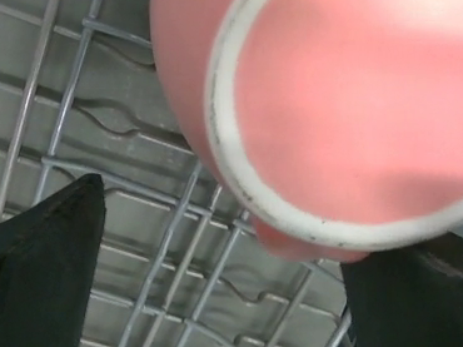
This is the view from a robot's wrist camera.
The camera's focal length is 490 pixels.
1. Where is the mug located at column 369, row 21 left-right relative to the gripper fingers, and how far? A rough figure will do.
right 2 centimetres
